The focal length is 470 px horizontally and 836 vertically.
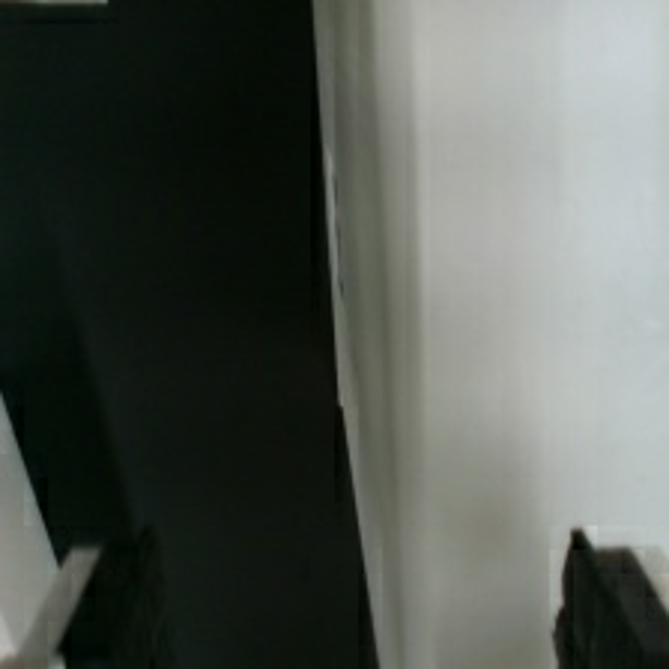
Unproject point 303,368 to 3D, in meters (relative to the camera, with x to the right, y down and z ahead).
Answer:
(-0.015, 0.009, 0.191)

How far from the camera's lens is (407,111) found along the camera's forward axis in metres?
0.174

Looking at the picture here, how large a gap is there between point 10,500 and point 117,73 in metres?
0.102

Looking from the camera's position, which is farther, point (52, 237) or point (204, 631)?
point (204, 631)

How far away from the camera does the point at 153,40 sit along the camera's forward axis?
0.163 meters

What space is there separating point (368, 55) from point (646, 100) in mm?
110

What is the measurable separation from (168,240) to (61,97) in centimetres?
4.4

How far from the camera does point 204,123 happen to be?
0.558 feet

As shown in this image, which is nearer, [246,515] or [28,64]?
[28,64]

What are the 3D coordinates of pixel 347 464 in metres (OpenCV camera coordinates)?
(0.003, 0.030, 0.187)

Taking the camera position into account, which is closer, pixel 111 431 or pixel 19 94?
pixel 19 94

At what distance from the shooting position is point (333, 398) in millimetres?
192

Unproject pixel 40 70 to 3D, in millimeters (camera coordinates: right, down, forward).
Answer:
(-102, -50, 161)

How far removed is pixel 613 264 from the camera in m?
0.193

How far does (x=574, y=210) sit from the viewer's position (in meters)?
0.187

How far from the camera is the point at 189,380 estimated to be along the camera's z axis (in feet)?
0.616

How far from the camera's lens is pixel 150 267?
0.178 meters

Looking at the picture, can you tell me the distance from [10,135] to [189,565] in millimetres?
114

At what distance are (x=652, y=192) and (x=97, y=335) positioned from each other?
0.221m

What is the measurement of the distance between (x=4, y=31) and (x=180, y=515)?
4.62 inches

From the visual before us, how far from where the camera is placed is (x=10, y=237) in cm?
17.0
